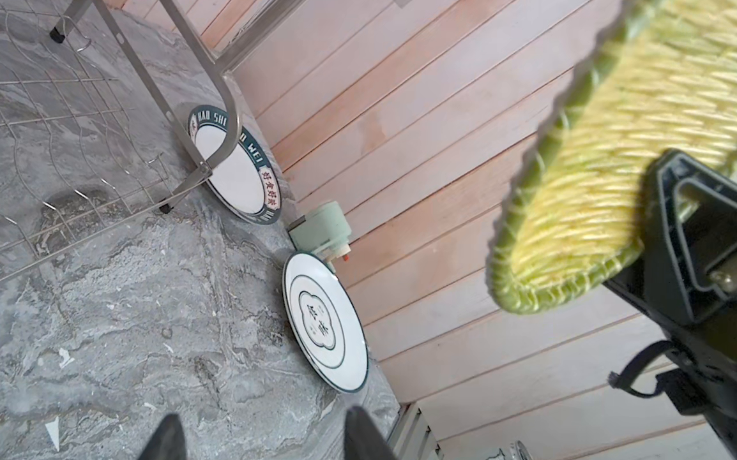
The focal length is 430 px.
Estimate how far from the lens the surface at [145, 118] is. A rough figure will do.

The depth is 50 centimetres.

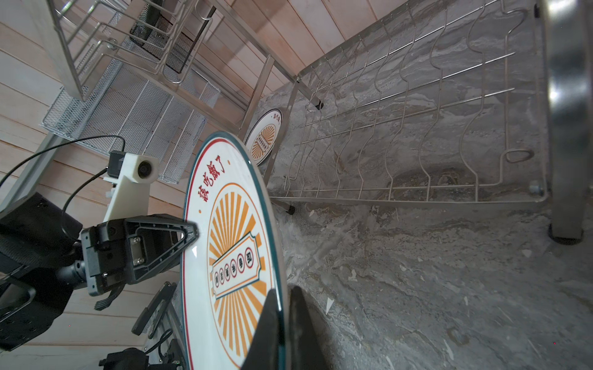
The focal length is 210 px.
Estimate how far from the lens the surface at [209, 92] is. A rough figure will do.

The depth is 70 centimetres.

